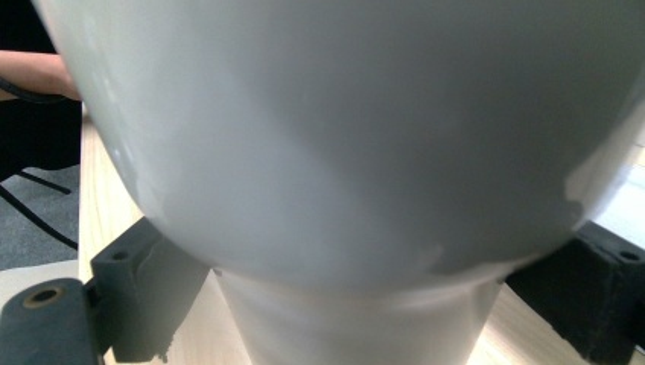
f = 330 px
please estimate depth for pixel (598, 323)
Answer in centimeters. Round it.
7 cm
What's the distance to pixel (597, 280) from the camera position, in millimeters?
65 mm
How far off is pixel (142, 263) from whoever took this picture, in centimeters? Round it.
7 cm
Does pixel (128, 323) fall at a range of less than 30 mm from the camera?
no
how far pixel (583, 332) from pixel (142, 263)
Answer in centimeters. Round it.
9 cm
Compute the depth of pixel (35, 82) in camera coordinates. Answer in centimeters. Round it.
39 cm
